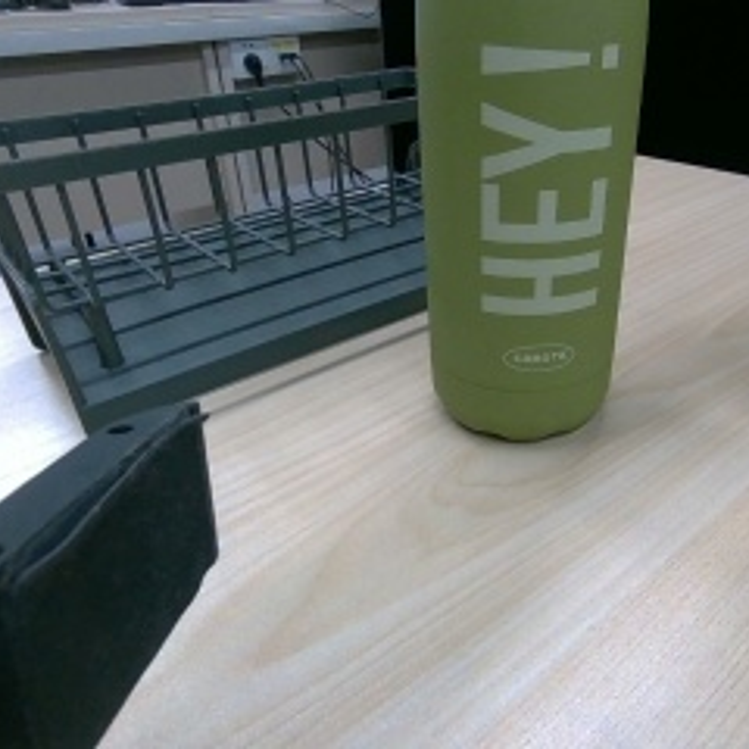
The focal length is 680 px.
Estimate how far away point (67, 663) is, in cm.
6.4
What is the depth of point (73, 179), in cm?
22.6
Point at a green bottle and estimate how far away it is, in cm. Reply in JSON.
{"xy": [532, 63], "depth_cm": 18.2}
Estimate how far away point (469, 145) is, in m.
0.197
